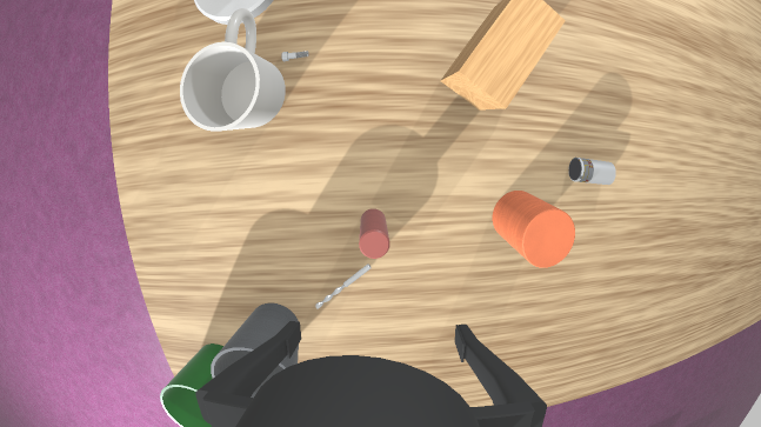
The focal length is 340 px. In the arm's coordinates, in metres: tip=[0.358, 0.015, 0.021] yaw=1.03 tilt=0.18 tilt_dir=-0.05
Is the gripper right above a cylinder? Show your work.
Cylinder: at (373, 234)
Where the gripper would land: (372, 247)
Gap right in the image ≈ 0.001 m
Gap up in the image ≈ 0.011 m
Image right, in the arm's axes = (cos(yaw), sin(yaw)) = (cos(1.03), sin(1.03)) = (0.515, 0.857)
Image up, in the arm's axes = (-sin(yaw), cos(yaw)) = (-0.857, 0.515)
Move = gap right × image right + gap up × image up = 0.001 × (0.515, 0.857) + 0.011 × (-0.857, 0.515) = (-0.009, 0.007) m
Goal = tip + move = (0.358, 0.015) + (-0.009, 0.007) = (0.349, 0.022) m
Length of the move = √((-0.009)² + 0.007²) = 0.011 m
Lined up (within 0.02 m)? 0.011 < 0.02, so yes
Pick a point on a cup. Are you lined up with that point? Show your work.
Cup: at (185, 398)
Where the gripper would land: (372, 247)
Gap right in the image ≈ -0.236 m
Gap up in the image ≈ -0.199 m
Image right, in the arm's axes = (cos(yaw), sin(yaw)) = (cos(1.03), sin(1.03)) = (0.515, 0.857)
Image up, in the arm's axes = (-sin(yaw), cos(yaw)) = (-0.857, 0.515)
Move = gap right × image right + gap up × image up = -0.236 × (0.515, 0.857) + (-0.199) × (-0.857, 0.515) = (0.049, -0.305) m
Goal = tip + move = (0.358, 0.015) + (0.049, -0.305) = (0.407, -0.290) m
Length of the move = √(0.049² + (-0.305)²) = 0.309 m
Lined up (within 0.02 m)? 0.309 ≥ 0.02, so no
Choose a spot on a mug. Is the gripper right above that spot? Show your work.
Mug: at (232, 82)
Where the gripper would land: (372, 247)
Gap right in the image ≈ -0.133 m
Gap up in the image ≈ 0.144 m
Image right, in the arm's axes = (cos(yaw), sin(yaw)) = (cos(1.03), sin(1.03)) = (0.515, 0.857)
Image up, in the arm's axes = (-sin(yaw), cos(yaw)) = (-0.857, 0.515)
Move = gap right × image right + gap up × image up = -0.133 × (0.515, 0.857) + 0.144 × (-0.857, 0.515) = (-0.192, -0.040) m
Goal = tip + move = (0.358, 0.015) + (-0.192, -0.040) = (0.166, -0.025) m
Length of the move = √((-0.192)² + (-0.040)²) = 0.196 m
Lined up (within 0.02 m)? 0.196 ≥ 0.02, so no
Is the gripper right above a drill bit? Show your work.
Drill bit: at (345, 285)
Where the gripper would land: (372, 247)
Gap right in the image ≈ -0.029 m
Gap up in the image ≈ -0.066 m
Image right, in the arm's axes = (cos(yaw), sin(yaw)) = (cos(1.03), sin(1.03)) = (0.515, 0.857)
Image up, in the arm's axes = (-sin(yaw), cos(yaw)) = (-0.857, 0.515)
Move = gap right × image right + gap up × image up = -0.029 × (0.515, 0.857) + (-0.066) × (-0.857, 0.515) = (0.042, -0.059) m
Goal = tip + move = (0.358, 0.015) + (0.042, -0.059) = (0.400, -0.044) m
Length of the move = √(0.042² + (-0.059)²) = 0.072 m
Lined up (within 0.02 m)? 0.072 ≥ 0.02, so no
